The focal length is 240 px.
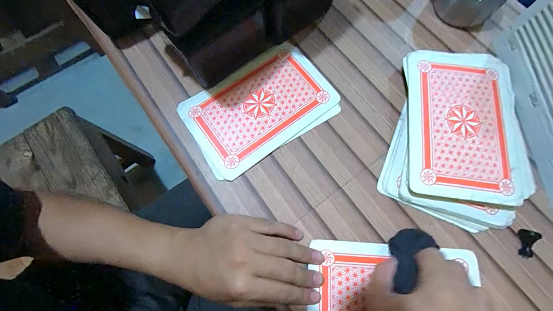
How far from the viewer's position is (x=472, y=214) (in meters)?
0.273

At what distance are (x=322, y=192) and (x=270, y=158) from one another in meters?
0.077

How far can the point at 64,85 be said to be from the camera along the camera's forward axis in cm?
101.8

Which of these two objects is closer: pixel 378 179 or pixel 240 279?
pixel 240 279

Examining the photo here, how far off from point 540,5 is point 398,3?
0.161m

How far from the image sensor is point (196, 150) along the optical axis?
305 mm

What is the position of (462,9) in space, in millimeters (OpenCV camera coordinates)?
(264, -207, 340)

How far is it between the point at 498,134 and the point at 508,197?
0.244ft

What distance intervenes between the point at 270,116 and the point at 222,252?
0.169 m

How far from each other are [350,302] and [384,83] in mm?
277

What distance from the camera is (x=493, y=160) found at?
27.5 centimetres

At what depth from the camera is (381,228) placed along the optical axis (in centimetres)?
27.8

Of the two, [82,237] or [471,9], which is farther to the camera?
[471,9]

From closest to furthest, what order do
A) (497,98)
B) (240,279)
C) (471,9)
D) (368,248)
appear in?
(240,279) → (368,248) → (497,98) → (471,9)

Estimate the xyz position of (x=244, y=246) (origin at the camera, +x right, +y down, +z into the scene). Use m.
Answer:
(-0.031, 0.090, 0.236)

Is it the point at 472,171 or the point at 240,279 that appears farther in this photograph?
the point at 472,171

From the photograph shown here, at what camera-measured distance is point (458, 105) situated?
295 mm

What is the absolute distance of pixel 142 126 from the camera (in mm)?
1140

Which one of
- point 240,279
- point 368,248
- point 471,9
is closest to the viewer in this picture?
point 240,279

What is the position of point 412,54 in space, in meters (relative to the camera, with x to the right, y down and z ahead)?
(0.183, -0.136, 0.320)

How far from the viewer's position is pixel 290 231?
263mm

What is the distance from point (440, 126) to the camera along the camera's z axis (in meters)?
0.287

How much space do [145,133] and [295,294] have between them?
3.834 ft
